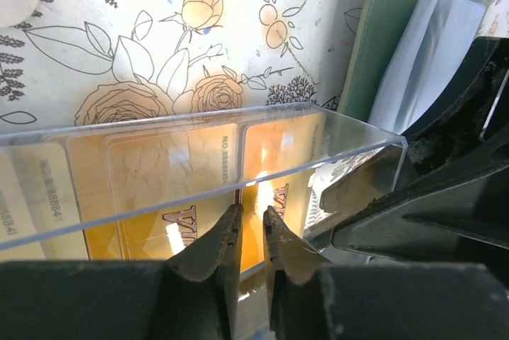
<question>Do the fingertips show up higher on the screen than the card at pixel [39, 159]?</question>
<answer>No.</answer>
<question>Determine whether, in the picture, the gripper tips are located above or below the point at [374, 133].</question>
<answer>Below.</answer>
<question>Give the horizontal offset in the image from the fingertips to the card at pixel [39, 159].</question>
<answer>2.7 inches left.</answer>
